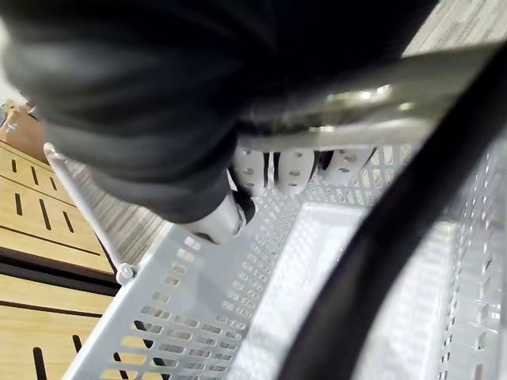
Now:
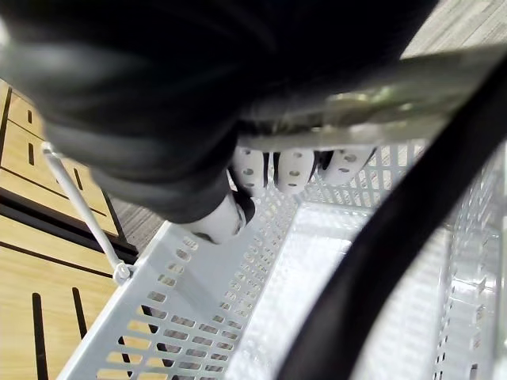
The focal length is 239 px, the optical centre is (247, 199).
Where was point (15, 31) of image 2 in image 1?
on the gripper
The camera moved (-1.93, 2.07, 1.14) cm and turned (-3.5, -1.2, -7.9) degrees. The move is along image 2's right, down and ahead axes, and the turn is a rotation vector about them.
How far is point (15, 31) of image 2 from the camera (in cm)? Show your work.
In image 1: it moves with the camera, so can't triangulate
Depth by eye ≈ 3.9 cm
